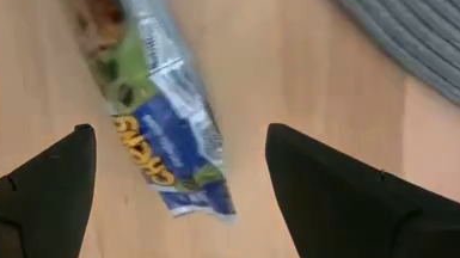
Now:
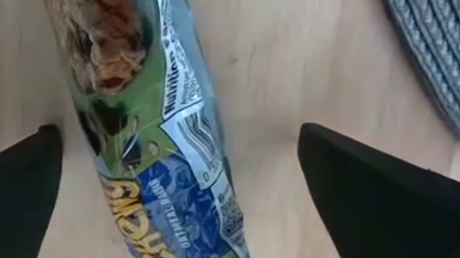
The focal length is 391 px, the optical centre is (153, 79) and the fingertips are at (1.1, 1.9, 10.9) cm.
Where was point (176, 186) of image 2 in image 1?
[164, 120]
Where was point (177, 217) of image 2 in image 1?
[169, 144]
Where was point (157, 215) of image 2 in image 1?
[153, 143]
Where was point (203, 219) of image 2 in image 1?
[189, 141]
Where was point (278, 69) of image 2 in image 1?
[240, 32]
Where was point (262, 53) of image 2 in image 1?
[224, 22]
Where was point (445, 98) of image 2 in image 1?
[382, 38]
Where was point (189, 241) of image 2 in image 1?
[181, 162]
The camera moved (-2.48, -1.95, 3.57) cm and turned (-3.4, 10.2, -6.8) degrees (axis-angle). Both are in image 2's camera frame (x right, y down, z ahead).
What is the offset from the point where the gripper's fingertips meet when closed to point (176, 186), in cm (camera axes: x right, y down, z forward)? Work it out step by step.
Match in image 1: (164, 120)
Lens distortion: small
With the camera's turn undone = (164, 120) rotated by (3.4, -10.2, 6.8) degrees = (91, 94)
Shift in y = 94 - 186 = -92 px
Pixels from centre = 94 - 79 = 15 px
Depth = (focal length * move down - pixels from centre * move ahead) / shift = (391 * (-1.95) - 15 * 3.57) / (-92) = (-762.45 - 53.55) / (-92) = -816 / (-92) = 8.9 cm
Right of the camera = (x - centre x) * depth / focal length = (176 - 153) * 8.9 / 391 = 0.5 cm
Down from the camera = (y - centre y) * depth / focal length = (186 - 79) * 8.9 / 391 = 2.4 cm
Offset = (right, down, depth) - fingertips = (0.5, 2.4, 8.9) - (1.1, 1.9, 10.9) = (-0.6, 0.5, -2.0) cm
Would the fingertips close on that exact spot? yes
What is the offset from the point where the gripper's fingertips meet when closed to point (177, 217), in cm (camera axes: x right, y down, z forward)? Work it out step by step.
Match in image 1: (169, 144)
Lens distortion: small
With the camera's turn undone = (169, 144) rotated by (3.4, -10.2, 6.8) degrees = (93, 118)
Shift in y = 118 - 217 = -99 px
Pixels from centre = 118 - 79 = 39 px
Depth = (focal length * move down - pixels from centre * move ahead) / shift = (391 * (-1.95) - 39 * 3.57) / (-99) = (-762.45 - 139.23) / (-99) = -901.68 / (-99) = 9.1 cm
Right of the camera = (x - centre x) * depth / focal length = (177 - 153) * 9.1 / 391 = 0.6 cm
Down from the camera = (y - centre y) * depth / focal length = (217 - 79) * 9.1 / 391 = 3.2 cm
Offset = (right, down, depth) - fingertips = (0.6, 3.2, 9.1) - (1.1, 1.9, 10.9) = (-0.5, 1.3, -1.8) cm
Would the fingertips close on that exact spot? yes
